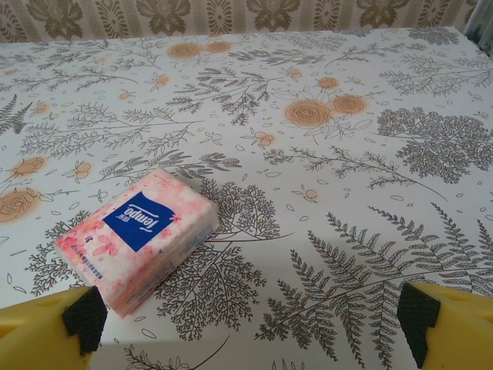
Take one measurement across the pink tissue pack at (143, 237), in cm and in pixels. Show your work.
Physical span ~ 5.5 cm
Edge pixels: (109, 202), (174, 268)
Span in pixels = sqrt((174 - 109)**2 + (268 - 202)**2) = 93 px
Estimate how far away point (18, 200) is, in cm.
21.5
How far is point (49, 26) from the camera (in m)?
0.401
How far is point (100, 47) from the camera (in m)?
0.368
